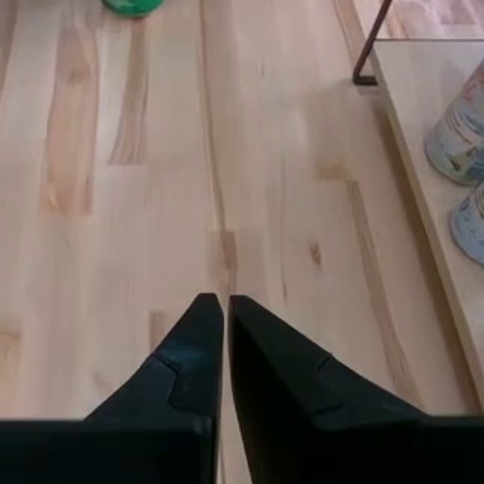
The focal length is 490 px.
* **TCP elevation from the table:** 0.229 m
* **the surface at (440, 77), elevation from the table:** 0.046 m
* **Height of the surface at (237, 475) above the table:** 0.000 m
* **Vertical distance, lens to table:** 0.334 m
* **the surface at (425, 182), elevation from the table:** 0.044 m
